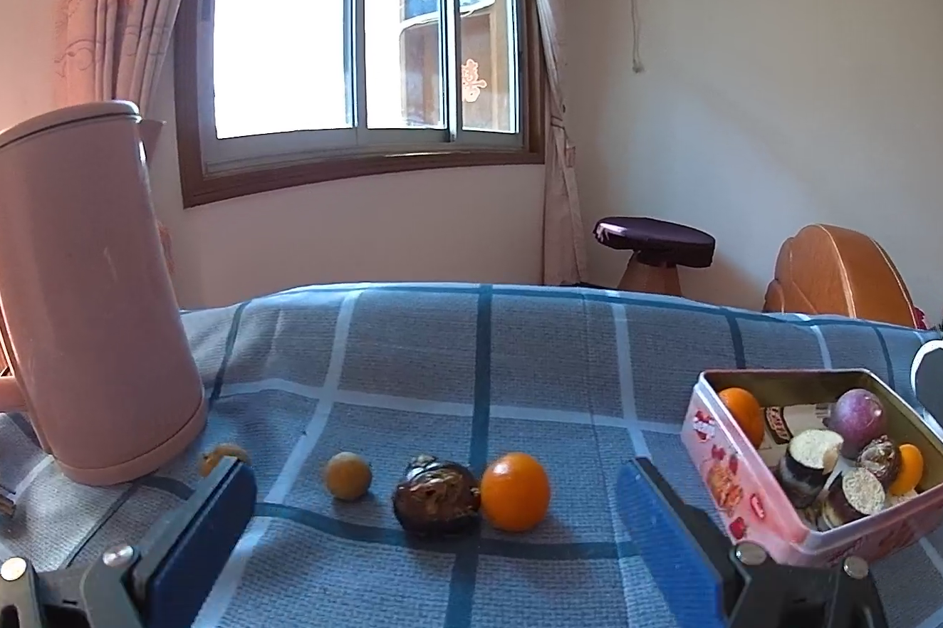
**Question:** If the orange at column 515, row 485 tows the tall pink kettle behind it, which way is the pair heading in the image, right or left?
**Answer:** Right.

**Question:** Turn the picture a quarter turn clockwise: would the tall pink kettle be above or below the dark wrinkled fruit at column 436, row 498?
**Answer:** Above.

